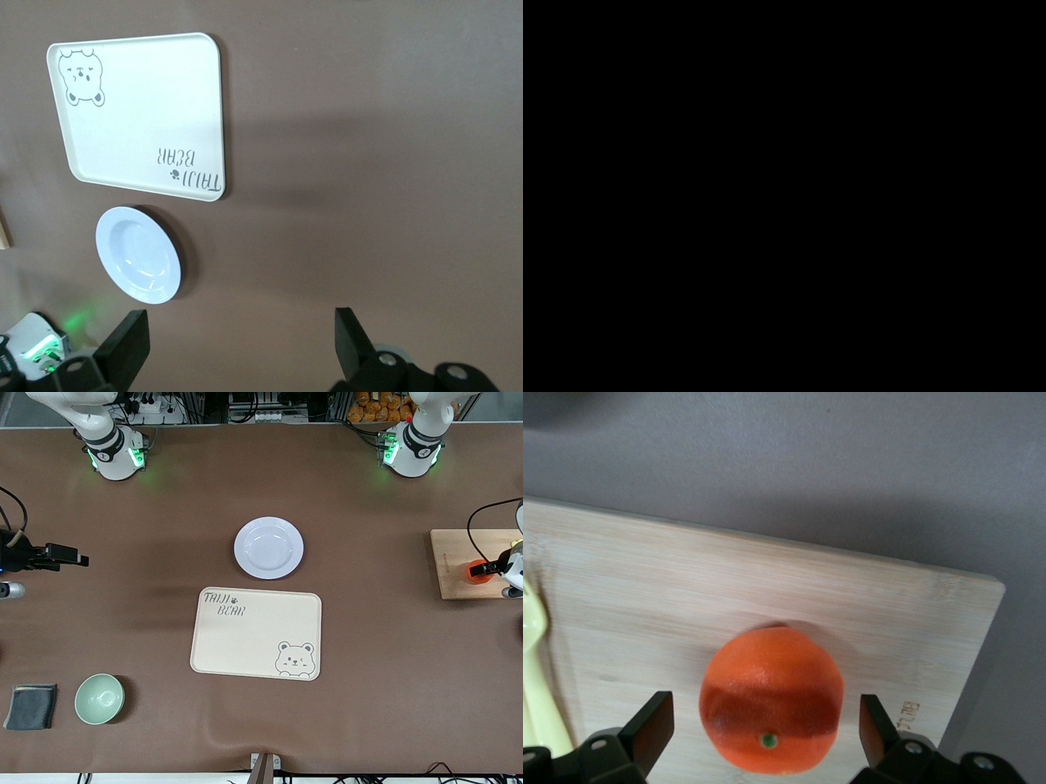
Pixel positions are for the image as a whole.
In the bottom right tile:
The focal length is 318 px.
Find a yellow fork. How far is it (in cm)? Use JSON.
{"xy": [532, 662], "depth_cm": 20.1}
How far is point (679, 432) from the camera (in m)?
0.167
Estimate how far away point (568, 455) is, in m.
0.174
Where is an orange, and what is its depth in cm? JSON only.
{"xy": [770, 699], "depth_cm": 14.3}
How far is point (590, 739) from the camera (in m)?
0.107
